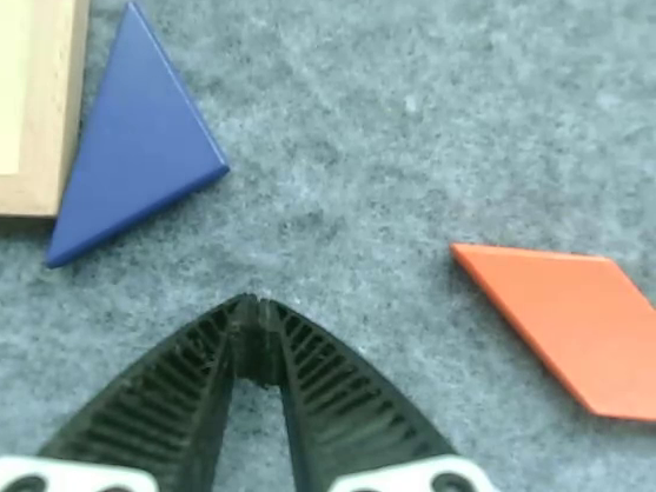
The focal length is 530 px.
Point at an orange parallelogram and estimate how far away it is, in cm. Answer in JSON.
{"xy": [568, 321], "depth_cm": 12.1}
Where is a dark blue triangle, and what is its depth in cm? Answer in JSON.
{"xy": [132, 144], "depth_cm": 12.3}
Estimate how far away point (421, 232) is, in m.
0.131
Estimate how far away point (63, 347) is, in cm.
12.7
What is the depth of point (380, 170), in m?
0.133
